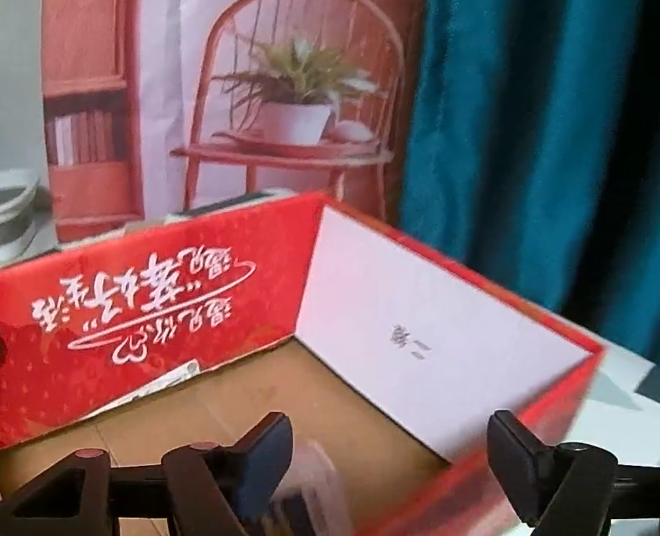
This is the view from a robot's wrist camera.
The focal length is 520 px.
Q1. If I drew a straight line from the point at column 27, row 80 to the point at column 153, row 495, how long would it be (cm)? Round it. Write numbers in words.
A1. Two hundred eleven centimetres.

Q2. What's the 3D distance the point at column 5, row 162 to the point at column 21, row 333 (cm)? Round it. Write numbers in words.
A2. One hundred ninety-eight centimetres.

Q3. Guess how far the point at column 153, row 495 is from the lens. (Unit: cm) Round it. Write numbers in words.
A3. Eight centimetres.

